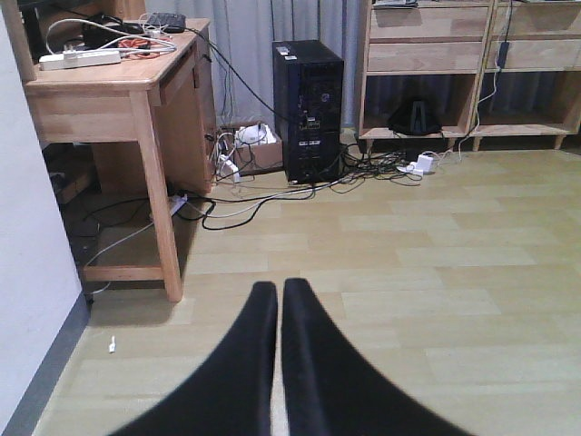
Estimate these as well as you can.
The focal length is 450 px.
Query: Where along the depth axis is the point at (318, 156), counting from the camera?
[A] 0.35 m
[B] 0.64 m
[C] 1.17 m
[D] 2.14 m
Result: [D] 2.14 m
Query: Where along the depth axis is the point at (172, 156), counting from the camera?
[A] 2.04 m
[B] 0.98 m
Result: [A] 2.04 m
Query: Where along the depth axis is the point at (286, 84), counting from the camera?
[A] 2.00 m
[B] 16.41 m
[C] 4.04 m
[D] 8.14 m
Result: [A] 2.00 m
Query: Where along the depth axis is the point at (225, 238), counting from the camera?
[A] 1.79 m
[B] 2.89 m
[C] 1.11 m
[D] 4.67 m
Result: [A] 1.79 m
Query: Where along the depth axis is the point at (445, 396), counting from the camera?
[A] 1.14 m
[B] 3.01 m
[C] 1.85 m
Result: [A] 1.14 m
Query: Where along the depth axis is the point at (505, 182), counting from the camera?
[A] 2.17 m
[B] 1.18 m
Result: [A] 2.17 m
